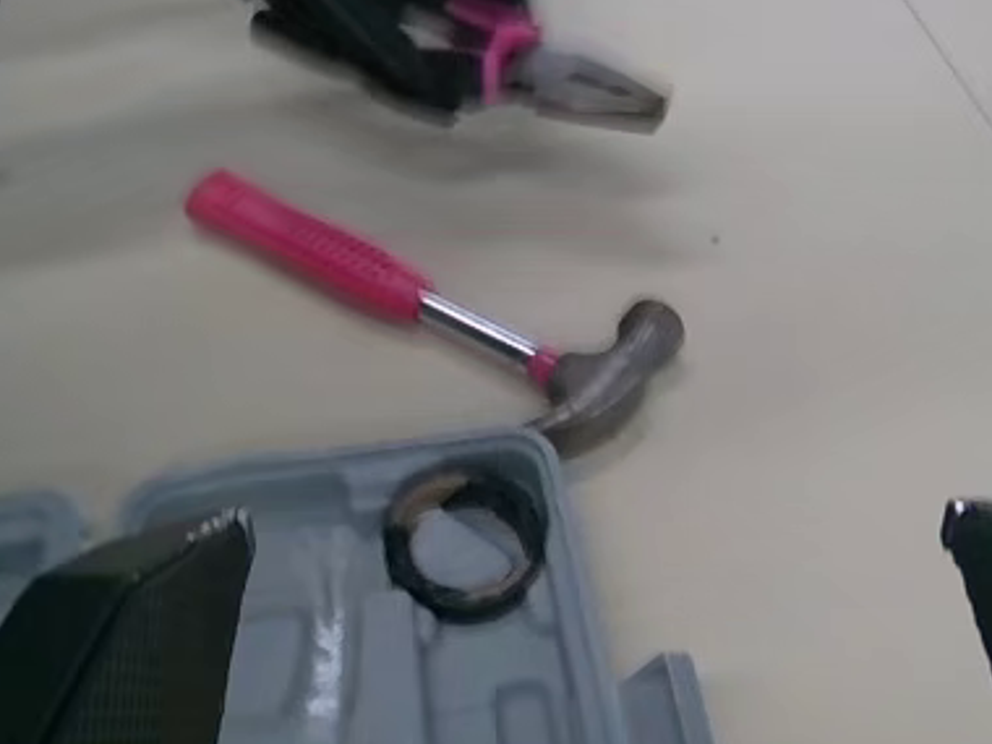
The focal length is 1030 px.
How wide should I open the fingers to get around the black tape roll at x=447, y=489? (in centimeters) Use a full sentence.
The real-world width of the black tape roll at x=447, y=489 is close to 4.5 cm.

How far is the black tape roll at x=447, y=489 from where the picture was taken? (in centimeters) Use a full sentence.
In camera coordinates, the black tape roll at x=447, y=489 has a depth of 28.3 cm.

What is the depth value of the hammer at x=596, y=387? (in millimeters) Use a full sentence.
Looking through the camera, the hammer at x=596, y=387 is about 302 mm away.

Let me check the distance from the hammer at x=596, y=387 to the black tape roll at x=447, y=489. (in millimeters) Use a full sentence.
The 3D distance between the hammer at x=596, y=387 and the black tape roll at x=447, y=489 comes to 55 mm.

